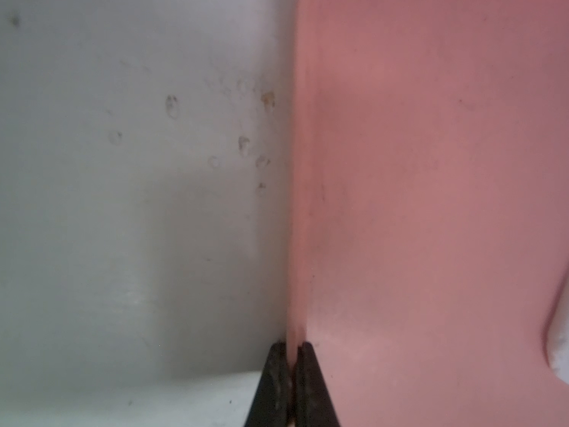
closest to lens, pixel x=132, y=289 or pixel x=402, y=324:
pixel x=132, y=289
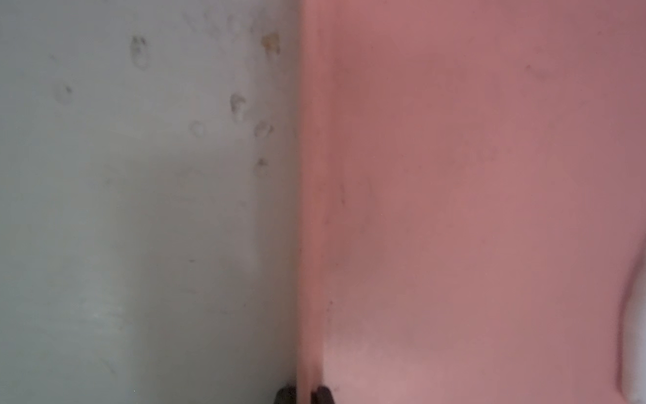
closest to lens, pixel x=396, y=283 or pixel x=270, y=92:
pixel x=270, y=92
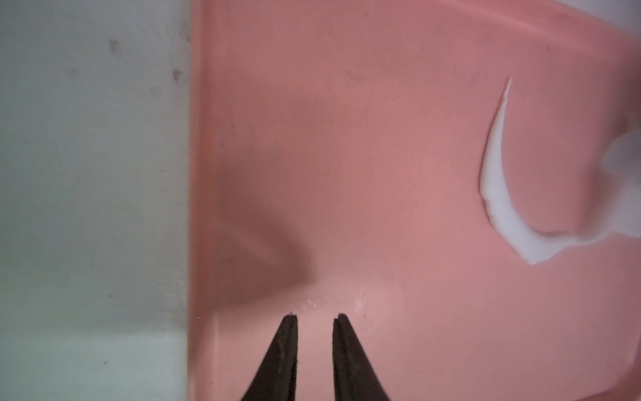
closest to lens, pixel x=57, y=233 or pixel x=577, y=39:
pixel x=57, y=233
